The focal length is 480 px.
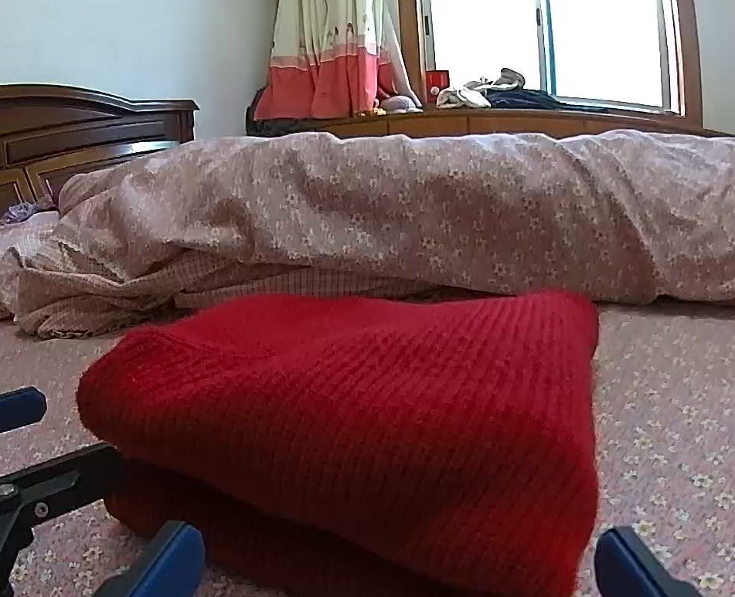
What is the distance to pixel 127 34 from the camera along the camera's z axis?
1612 mm

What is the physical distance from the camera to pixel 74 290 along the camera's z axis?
54.2 centimetres

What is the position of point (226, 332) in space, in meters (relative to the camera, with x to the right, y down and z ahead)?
(-0.074, 0.016, 0.241)

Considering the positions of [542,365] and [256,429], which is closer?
[256,429]

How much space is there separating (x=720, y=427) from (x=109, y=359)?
13.19 inches

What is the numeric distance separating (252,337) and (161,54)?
84.45 inches

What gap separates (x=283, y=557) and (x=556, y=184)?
1.237 feet

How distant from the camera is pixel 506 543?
115 millimetres

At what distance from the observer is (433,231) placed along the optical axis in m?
0.427

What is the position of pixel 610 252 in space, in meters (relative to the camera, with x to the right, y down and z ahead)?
(0.221, -0.050, 0.395)

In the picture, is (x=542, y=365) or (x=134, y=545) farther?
(x=134, y=545)

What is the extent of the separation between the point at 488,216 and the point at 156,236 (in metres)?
0.338

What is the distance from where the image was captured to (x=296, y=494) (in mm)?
141

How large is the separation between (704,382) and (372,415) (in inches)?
10.80

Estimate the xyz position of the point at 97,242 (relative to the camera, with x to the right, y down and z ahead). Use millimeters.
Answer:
(-351, -89, 548)

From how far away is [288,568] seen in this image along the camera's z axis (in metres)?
0.162

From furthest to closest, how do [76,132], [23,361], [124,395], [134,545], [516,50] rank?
1. [516,50]
2. [76,132]
3. [23,361]
4. [134,545]
5. [124,395]

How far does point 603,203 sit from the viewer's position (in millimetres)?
389

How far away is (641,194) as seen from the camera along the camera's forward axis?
1.286ft

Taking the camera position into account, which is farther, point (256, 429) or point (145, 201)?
point (145, 201)

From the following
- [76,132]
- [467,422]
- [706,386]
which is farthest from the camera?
[76,132]

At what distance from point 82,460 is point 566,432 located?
16.1 centimetres

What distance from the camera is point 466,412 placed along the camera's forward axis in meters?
0.137
